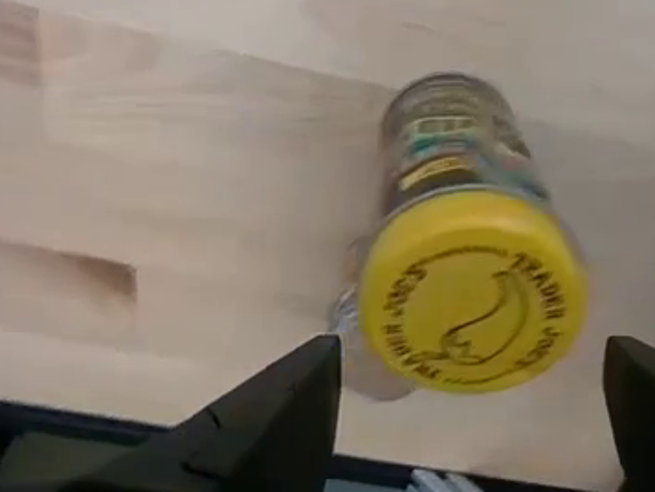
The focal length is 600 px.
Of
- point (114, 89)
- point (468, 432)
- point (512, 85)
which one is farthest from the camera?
point (468, 432)

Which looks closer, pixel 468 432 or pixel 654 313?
pixel 654 313

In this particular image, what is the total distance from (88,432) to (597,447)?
25.2cm

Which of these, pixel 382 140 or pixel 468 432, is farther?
pixel 468 432

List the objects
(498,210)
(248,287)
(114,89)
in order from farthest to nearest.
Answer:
(248,287) → (114,89) → (498,210)

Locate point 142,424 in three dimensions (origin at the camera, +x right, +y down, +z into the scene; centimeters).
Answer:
(-8.9, 8.8, 30.6)

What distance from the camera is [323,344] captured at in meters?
0.101

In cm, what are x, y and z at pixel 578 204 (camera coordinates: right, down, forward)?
(9.6, -1.6, 21.7)

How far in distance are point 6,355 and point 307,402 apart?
25.2cm

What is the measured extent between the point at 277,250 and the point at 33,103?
0.329 ft

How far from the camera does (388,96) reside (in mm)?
207

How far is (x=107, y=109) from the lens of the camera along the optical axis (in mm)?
225

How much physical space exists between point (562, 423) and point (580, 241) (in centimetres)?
10.2

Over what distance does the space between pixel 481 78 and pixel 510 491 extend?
0.217 meters

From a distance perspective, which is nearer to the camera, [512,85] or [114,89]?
[512,85]

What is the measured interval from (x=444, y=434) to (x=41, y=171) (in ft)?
0.685

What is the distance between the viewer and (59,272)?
0.264 meters

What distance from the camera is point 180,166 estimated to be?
232mm

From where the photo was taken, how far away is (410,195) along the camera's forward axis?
127mm

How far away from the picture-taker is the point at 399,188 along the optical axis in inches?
5.30

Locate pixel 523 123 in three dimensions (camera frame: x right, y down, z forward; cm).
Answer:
(7.0, -4.4, 20.5)

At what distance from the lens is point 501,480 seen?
11.85 inches

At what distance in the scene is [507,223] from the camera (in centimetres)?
11.2
